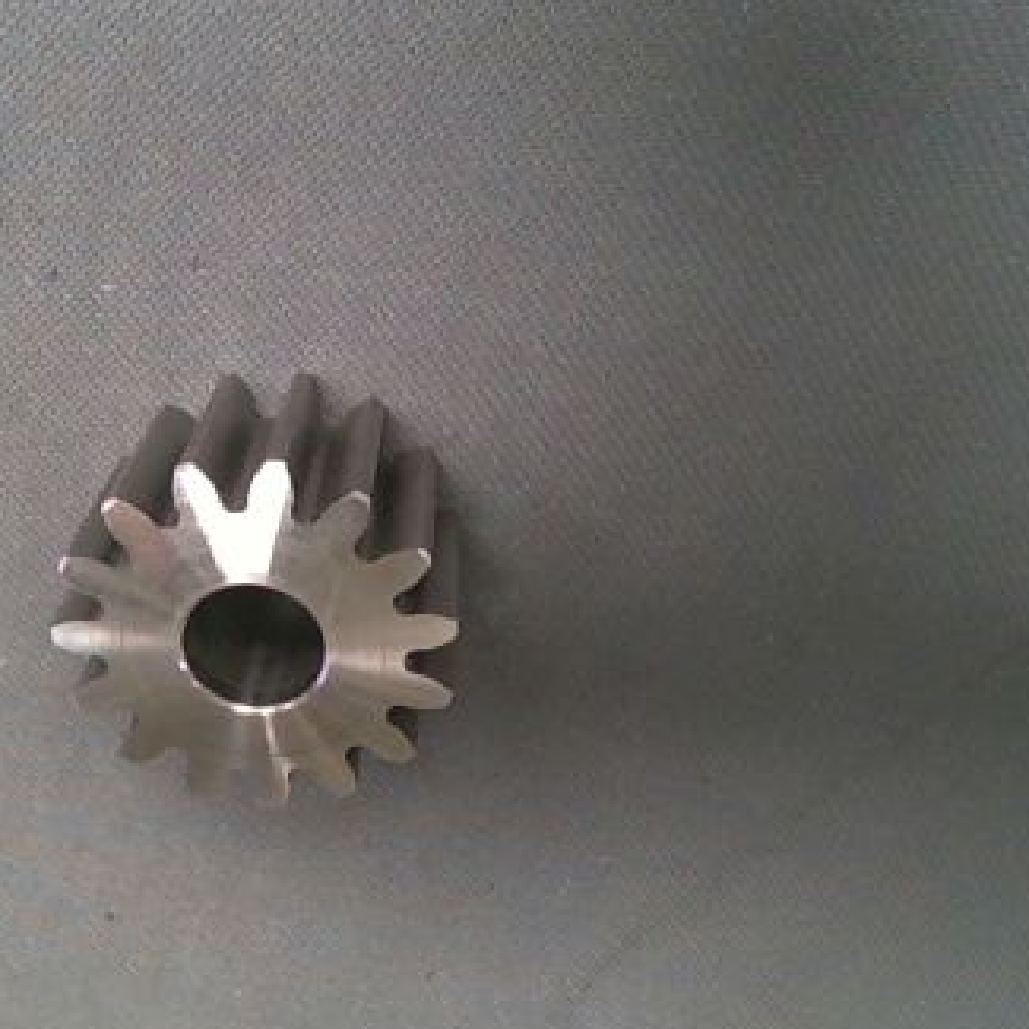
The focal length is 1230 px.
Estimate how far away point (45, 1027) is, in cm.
19.3
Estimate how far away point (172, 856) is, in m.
0.173
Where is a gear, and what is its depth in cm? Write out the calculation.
Position in the image: (261, 565)
Edges: (64, 560), (454, 607)
Size in the image = √((454 - 64)² + (607 - 560)²) = 393 px
Actual size ≈ 3.9 cm
Depth = focal length · actual size / size in the image = 1230 · 3.9 / 393 = 12.2 cm
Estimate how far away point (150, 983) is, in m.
0.187
